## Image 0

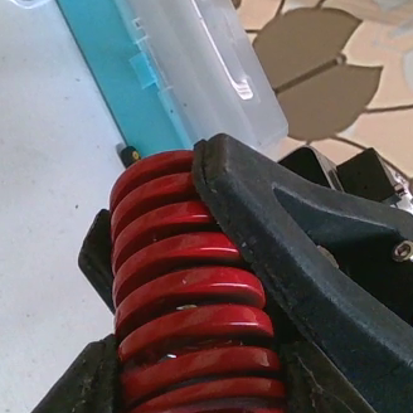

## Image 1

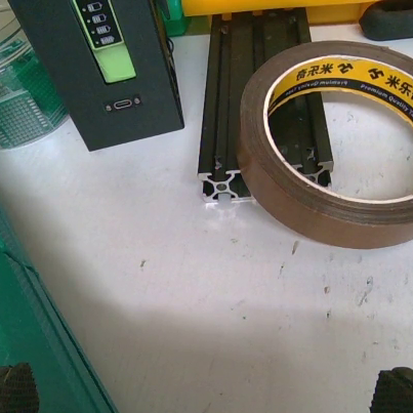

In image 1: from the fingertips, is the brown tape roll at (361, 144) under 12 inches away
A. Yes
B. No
A
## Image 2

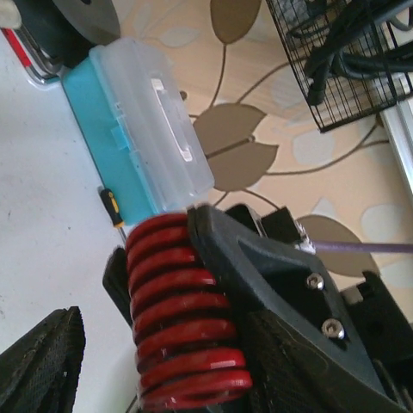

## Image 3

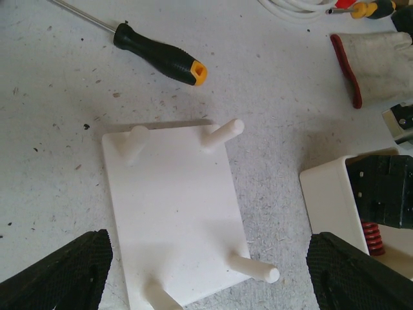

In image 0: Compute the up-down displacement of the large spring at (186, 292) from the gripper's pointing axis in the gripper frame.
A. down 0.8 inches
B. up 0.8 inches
B
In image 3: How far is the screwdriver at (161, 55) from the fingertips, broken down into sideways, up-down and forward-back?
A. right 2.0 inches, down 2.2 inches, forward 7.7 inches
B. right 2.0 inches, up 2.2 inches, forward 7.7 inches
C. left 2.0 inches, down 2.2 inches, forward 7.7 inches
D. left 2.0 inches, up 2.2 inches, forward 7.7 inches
D
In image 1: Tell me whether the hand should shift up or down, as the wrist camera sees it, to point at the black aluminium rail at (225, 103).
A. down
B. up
B
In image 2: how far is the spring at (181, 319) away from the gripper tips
0.3 inches
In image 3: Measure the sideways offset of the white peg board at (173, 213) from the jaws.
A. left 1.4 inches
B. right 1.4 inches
A
